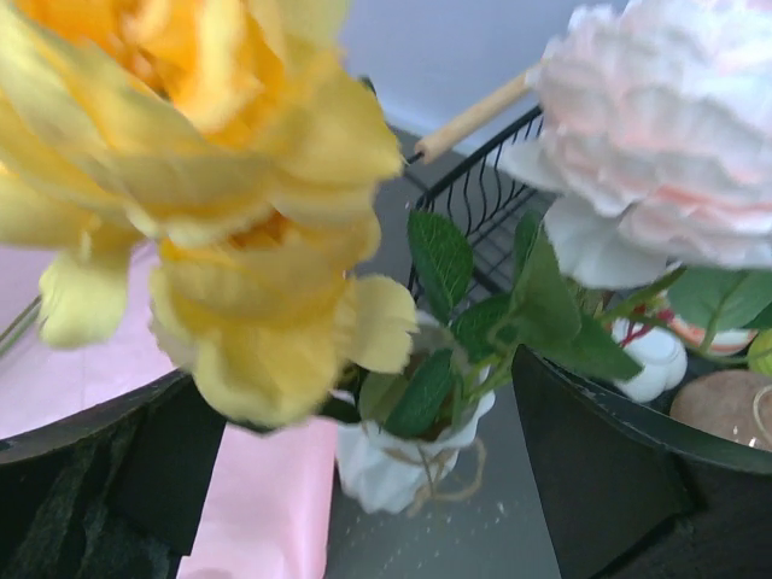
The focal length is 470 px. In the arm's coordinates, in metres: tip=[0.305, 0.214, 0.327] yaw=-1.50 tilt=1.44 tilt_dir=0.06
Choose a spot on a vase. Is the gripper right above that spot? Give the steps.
Vase: at (389, 471)
Spot straight below the gripper: (365, 410)
Gap right in the image ≈ 0.016 m
Gap up in the image ≈ -0.009 m
Image right, in the arm's axes = (cos(yaw), sin(yaw)) = (cos(-1.50), sin(-1.50)) = (0.071, -0.997)
Image up, in the arm's axes = (-sin(yaw), cos(yaw)) = (0.997, 0.071)
Move = gap right · image right + gap up · image up = 0.016 · (0.071, -0.997) + (-0.009) · (0.997, 0.071) = (-0.008, -0.017) m
Target = tip + move = (0.305, 0.214) + (-0.008, -0.017) = (0.297, 0.197) m
Length of the move = √((-0.008)² + (-0.017)²) = 0.019 m
Lined up (within 0.02 m)? 0.019 < 0.02, so yes
